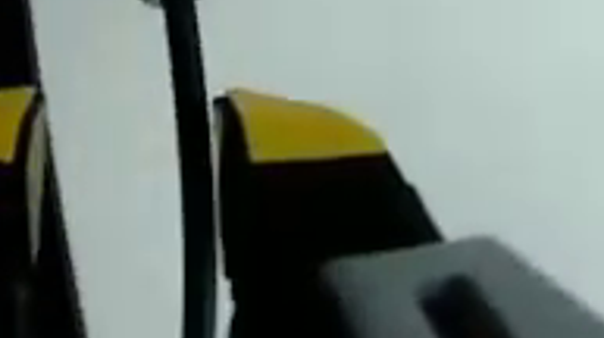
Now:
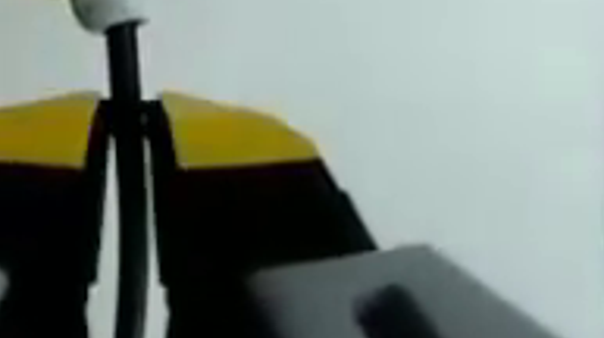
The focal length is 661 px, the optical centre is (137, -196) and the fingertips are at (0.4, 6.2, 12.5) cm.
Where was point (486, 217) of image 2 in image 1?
[534, 212]
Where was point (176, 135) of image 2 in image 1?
[248, 130]
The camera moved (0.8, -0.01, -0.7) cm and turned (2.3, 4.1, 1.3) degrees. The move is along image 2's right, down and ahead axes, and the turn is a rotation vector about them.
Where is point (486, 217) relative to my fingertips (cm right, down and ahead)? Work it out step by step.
Match in image 1: (534, 212)
Lens distortion: too large to triangulate
Depth by eye ≈ 24.0 cm
Right of the camera ≈ 16.9 cm
Down from the camera ≈ 20.0 cm
From the fingertips = (right, down, depth) − fingertips = (16.9, 20.0, 24.0) − (0.4, 6.2, 12.5) = (16.5, 13.8, 11.5) cm
Would the fingertips close on that exact spot? no
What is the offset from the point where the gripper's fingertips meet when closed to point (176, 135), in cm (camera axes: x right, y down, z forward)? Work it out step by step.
Match in image 1: (248, 130)
Lens distortion: too large to triangulate
Depth by eye ≈ 9.3 cm
Right of the camera ≈ 0.6 cm
Down from the camera ≈ 5.2 cm
From the fingertips = (right, down, depth) − fingertips = (0.6, 5.2, 9.3) − (0.4, 6.2, 12.5) = (0.2, -1.0, -3.2) cm
Would the fingertips close on that exact spot? maybe
